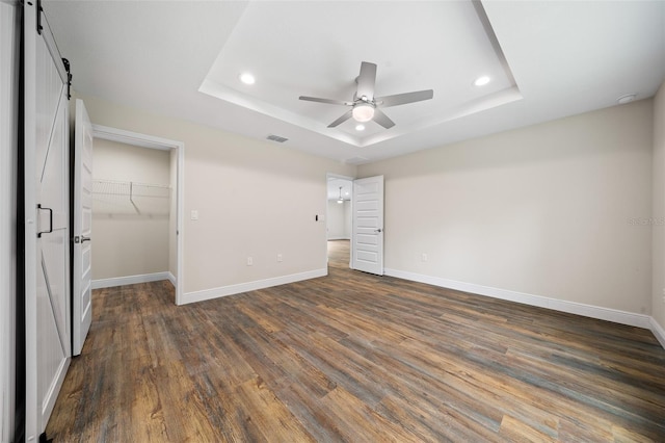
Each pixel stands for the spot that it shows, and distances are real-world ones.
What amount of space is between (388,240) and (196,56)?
13.7 ft

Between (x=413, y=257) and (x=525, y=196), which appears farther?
(x=413, y=257)

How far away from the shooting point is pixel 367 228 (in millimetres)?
5277

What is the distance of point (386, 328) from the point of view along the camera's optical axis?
2545 millimetres

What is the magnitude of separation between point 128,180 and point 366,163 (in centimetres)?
454

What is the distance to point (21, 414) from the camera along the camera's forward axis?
1.20 metres

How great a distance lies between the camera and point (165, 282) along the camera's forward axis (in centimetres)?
425

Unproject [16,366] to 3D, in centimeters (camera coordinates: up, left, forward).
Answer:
(-71, 154, 115)

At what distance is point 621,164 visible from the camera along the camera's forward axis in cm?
268

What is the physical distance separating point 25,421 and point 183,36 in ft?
7.99

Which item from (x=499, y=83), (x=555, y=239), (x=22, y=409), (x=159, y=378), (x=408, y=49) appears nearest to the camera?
(x=22, y=409)

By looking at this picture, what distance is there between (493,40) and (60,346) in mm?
3990

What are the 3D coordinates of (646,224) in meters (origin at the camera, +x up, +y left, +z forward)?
(-0.03, -3.41, 2.57)

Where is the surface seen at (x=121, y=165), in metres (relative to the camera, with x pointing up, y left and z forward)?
(0.95, 3.60, 4.04)

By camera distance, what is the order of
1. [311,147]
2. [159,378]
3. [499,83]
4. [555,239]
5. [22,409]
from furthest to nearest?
[311,147] > [555,239] > [499,83] > [159,378] > [22,409]

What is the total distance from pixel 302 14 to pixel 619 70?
276 centimetres

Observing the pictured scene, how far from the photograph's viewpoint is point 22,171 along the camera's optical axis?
3.83 feet

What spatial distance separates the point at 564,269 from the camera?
3008 millimetres

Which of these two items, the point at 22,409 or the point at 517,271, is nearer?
the point at 22,409

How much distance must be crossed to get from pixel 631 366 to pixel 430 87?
3037 millimetres

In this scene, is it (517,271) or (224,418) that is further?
(517,271)

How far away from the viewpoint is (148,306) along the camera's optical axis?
309 centimetres

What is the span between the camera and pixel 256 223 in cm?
391
